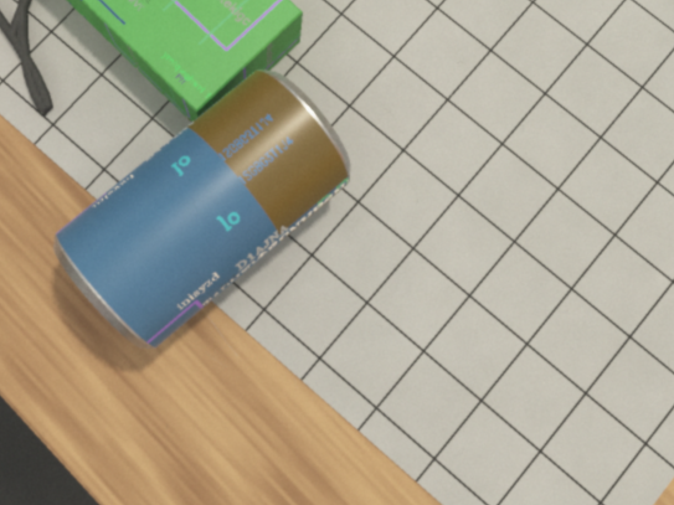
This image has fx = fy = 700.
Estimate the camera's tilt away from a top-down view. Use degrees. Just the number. 10
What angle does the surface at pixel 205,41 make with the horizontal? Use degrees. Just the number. 0
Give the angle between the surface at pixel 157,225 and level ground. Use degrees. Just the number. 0
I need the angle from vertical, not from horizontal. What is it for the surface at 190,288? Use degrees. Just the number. 37
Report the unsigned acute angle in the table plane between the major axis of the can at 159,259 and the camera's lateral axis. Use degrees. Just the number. 42
